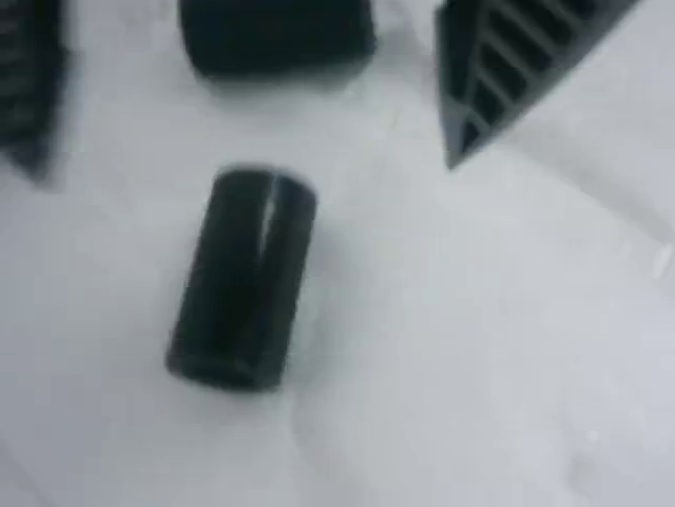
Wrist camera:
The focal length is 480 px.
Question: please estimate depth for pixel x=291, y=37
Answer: Its depth is about 13.9cm.

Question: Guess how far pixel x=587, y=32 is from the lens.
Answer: About 6.2cm from the camera.

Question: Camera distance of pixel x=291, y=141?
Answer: About 15.8cm.

